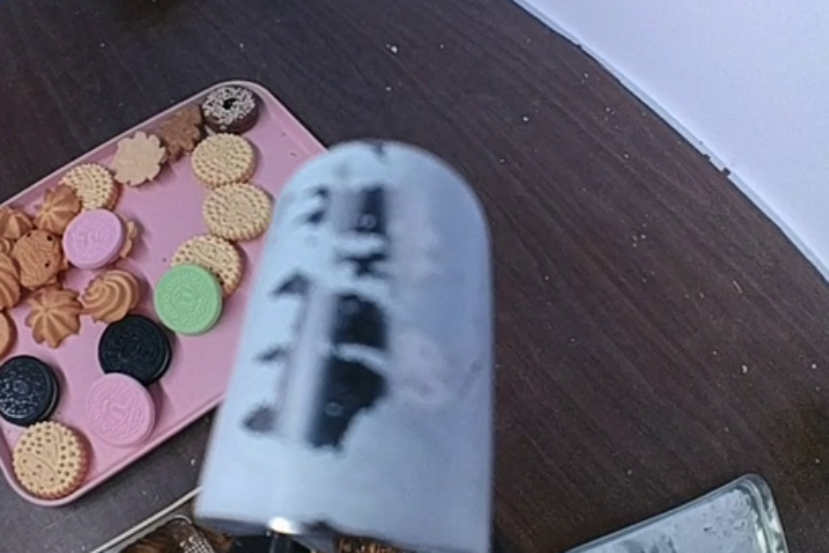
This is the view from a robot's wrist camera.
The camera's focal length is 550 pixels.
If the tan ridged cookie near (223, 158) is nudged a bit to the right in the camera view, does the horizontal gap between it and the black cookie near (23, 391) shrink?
No
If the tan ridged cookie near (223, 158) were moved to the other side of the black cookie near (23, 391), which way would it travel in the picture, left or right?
Left
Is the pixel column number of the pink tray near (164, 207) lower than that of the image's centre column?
Yes
